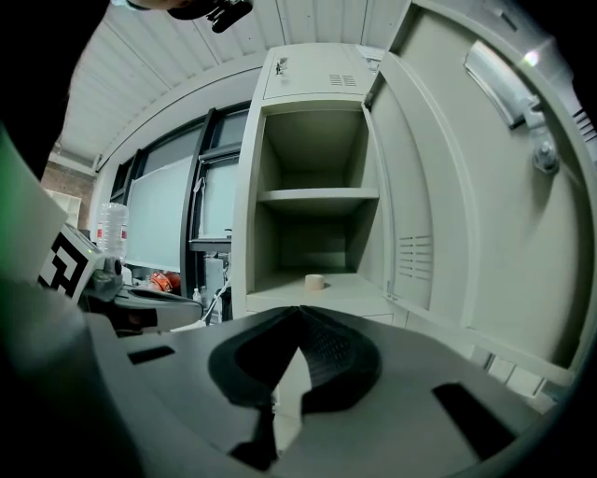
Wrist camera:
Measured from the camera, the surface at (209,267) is 1.162 metres away.
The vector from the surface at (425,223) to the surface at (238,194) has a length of 0.297 metres.
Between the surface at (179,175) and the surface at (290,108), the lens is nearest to the surface at (290,108).
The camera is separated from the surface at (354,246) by 0.470 metres.
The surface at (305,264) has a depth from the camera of 0.634 metres.
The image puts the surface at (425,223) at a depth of 0.139 metres.
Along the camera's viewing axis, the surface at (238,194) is 0.246 metres out.
